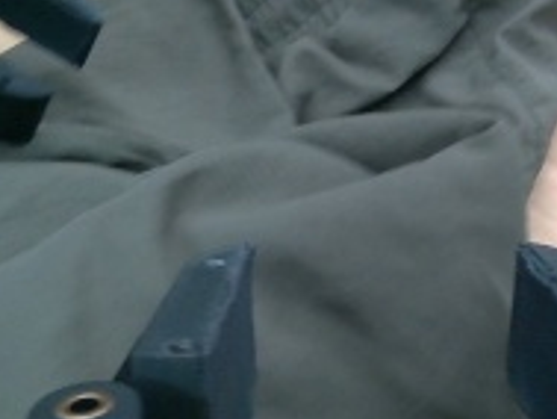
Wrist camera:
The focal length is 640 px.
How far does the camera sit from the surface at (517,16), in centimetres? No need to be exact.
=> 22
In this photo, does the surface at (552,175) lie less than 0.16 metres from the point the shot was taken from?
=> no
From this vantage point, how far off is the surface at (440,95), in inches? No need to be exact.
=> 9
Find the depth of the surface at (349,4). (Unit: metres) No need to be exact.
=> 0.24
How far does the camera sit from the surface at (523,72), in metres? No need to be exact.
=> 0.21
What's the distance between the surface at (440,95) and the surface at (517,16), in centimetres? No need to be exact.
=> 4
